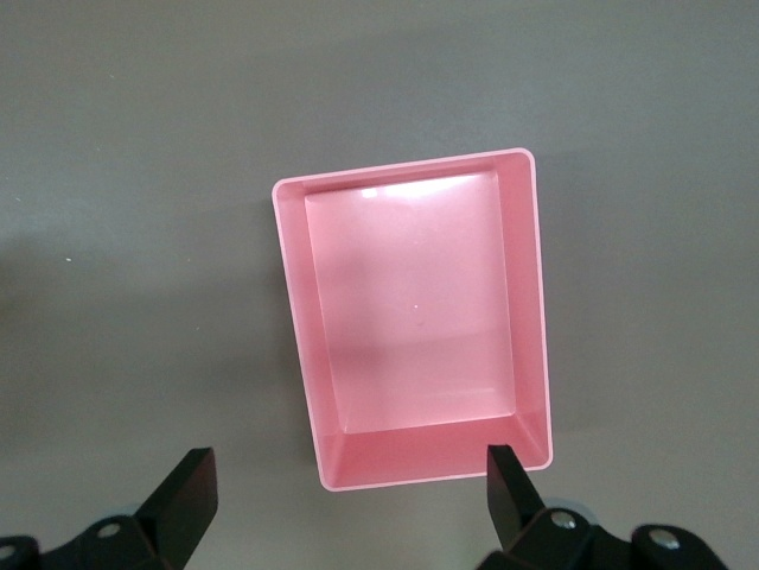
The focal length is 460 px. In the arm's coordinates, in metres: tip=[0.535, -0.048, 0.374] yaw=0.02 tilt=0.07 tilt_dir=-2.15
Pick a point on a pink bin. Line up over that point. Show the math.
Pink bin: at (414, 316)
Spot straight below the gripper: (382, 281)
Error right in the image ≈ 0.036 m
Error up in the image ≈ -0.041 m
Image right, in the arm's axes = (cos(yaw), sin(yaw)) = (cos(0.02), sin(0.02)) = (1.000, 0.020)
Image up, in the arm's axes = (-sin(yaw), cos(yaw)) = (-0.020, 1.000)
Move = error right × image right + error up × image up = 0.036 × (1.000, 0.020) + (-0.041) × (-0.020, 1.000) = (0.037, -0.040) m
Target = tip + move = (0.535, -0.048) + (0.037, -0.040) = (0.572, -0.088) m
Length of the move = √(0.037² + (-0.040)²) = 0.054 m
Lined up to begin with (within 0.02 m)? 0.054 ≥ 0.02, so no
